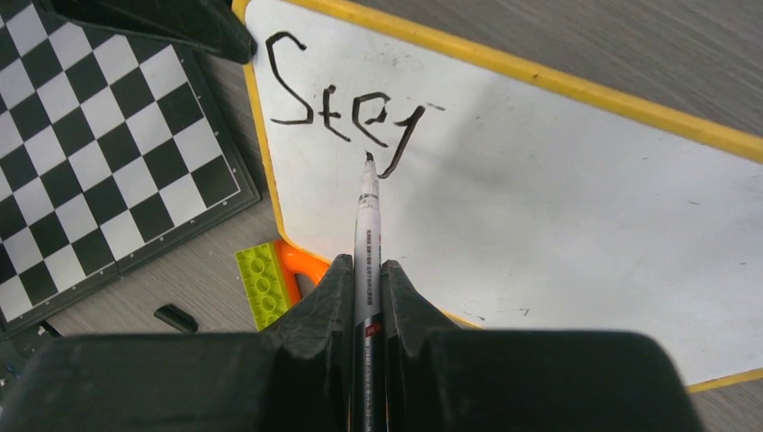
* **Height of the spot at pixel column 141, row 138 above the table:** 2 centimeters
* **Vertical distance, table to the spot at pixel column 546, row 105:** 17 centimeters
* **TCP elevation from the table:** 18 centimeters
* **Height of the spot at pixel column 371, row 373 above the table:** 23 centimeters
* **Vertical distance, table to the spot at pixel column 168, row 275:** 0 centimeters
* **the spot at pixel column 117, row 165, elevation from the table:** 2 centimeters
